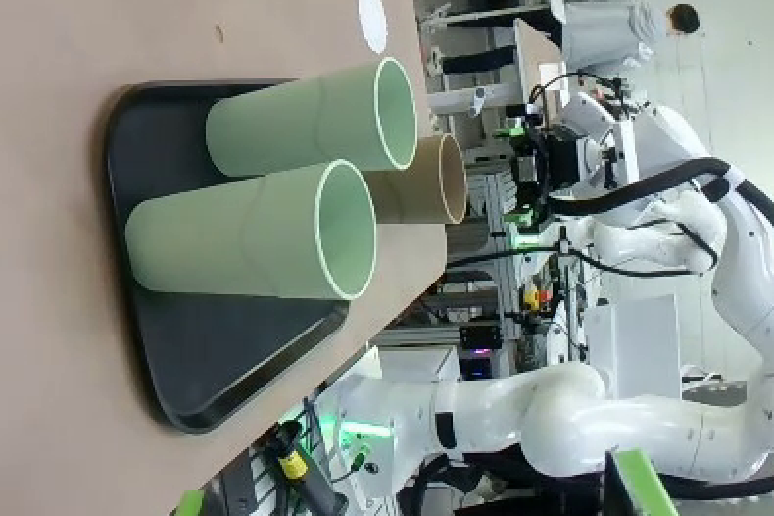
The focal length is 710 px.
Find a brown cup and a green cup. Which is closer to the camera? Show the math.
Brown cup: pixel (424, 193), depth ≈ 70.8 cm
Green cup: pixel (349, 114), depth ≈ 51.8 cm
Comparison: 51.8 < 70.8
Closer to the camera: green cup
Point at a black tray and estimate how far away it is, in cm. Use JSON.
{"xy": [210, 350], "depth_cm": 56.0}
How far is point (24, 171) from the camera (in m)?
0.383
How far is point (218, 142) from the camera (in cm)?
55.9
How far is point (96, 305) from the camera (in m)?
0.438
